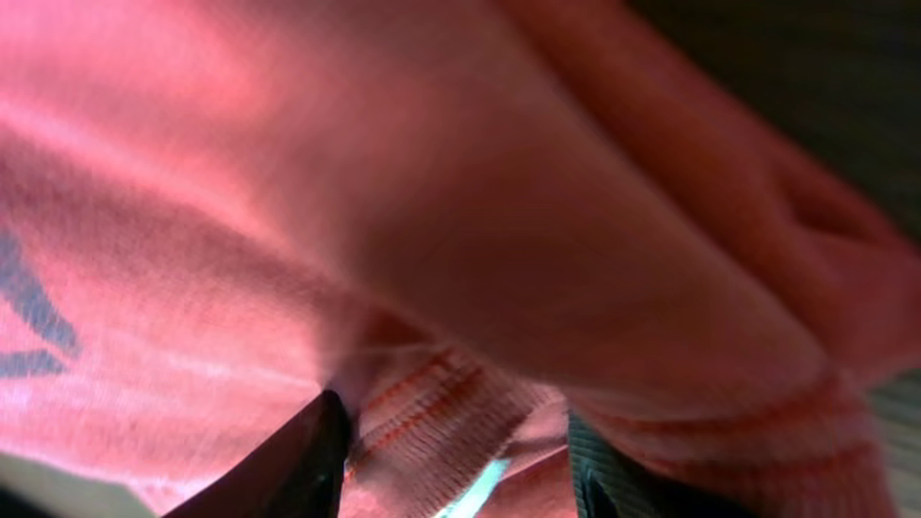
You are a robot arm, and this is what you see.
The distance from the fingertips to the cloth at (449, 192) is 4.9 cm.
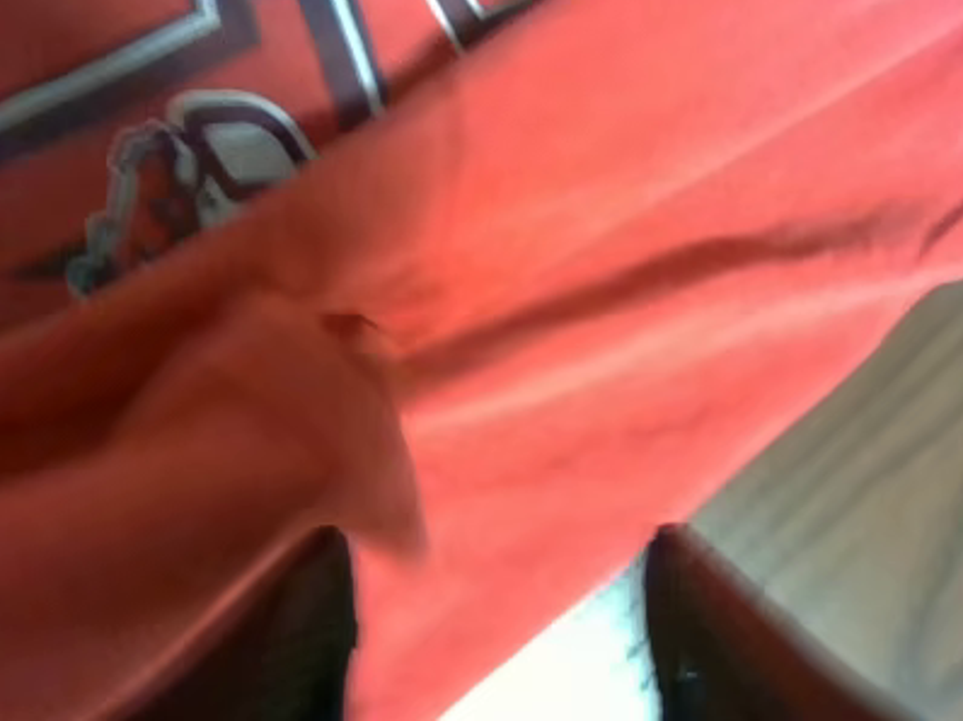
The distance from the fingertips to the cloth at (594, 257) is 9.0 cm.
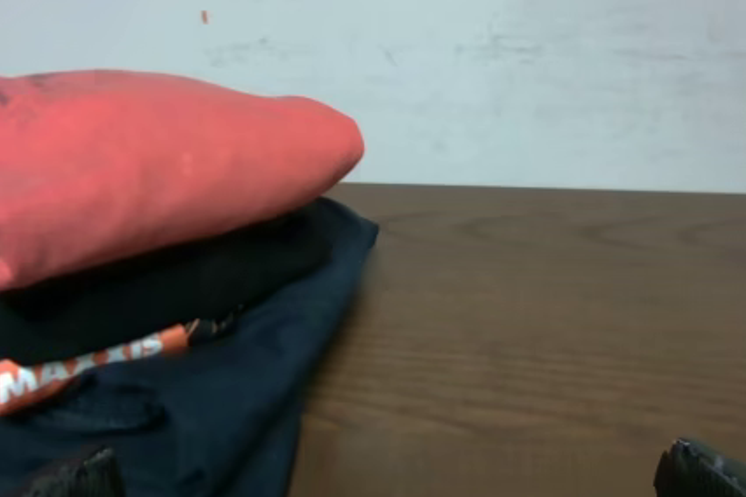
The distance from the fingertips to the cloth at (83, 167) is 18.1 cm.
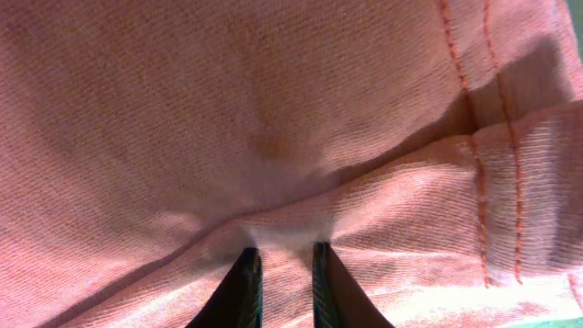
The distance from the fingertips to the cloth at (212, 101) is 5.2 cm.
